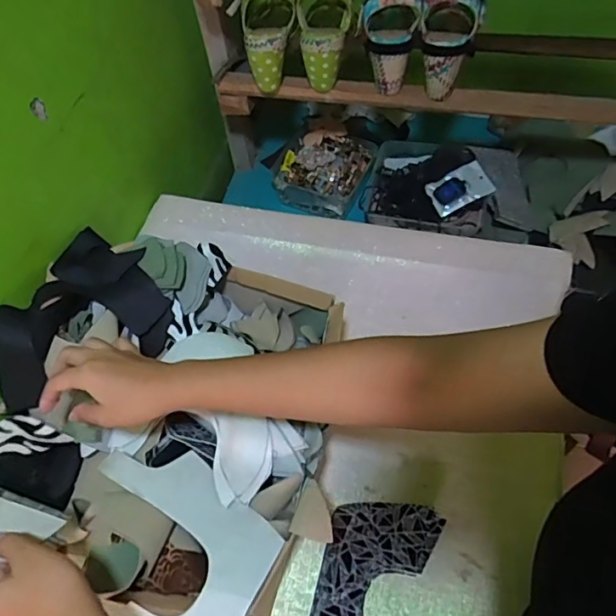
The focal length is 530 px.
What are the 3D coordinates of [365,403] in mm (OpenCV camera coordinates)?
(45, 74, 422)

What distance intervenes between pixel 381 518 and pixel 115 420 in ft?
0.968

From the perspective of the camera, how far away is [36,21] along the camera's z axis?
52.4 centimetres

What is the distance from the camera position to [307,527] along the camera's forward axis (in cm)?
48.1

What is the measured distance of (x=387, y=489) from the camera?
1.954 feet

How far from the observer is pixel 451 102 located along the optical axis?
30.02 inches

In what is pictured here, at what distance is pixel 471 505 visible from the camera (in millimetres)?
583

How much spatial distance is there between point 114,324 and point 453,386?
36.9cm

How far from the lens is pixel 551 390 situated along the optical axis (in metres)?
0.313

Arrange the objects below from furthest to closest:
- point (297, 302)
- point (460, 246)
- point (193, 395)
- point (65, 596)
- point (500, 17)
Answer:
point (500, 17), point (460, 246), point (297, 302), point (193, 395), point (65, 596)

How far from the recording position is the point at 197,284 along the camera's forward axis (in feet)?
2.004

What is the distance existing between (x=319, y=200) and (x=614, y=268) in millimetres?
503

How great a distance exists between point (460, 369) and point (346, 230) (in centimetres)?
42.7

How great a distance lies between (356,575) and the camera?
54.2 centimetres

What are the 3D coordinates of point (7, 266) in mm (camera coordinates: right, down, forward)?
(-319, -44, 548)

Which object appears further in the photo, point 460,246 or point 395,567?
point 460,246

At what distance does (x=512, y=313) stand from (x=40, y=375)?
0.575 metres

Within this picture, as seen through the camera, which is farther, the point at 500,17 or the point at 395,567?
the point at 500,17

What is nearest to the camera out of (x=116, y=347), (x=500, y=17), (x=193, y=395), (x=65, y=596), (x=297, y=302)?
(x=65, y=596)

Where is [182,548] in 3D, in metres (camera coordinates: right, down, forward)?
(-0.117, 0.221, 0.500)

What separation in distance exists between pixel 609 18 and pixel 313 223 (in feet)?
2.240

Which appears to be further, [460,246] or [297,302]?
[460,246]

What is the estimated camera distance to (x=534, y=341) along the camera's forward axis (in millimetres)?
325
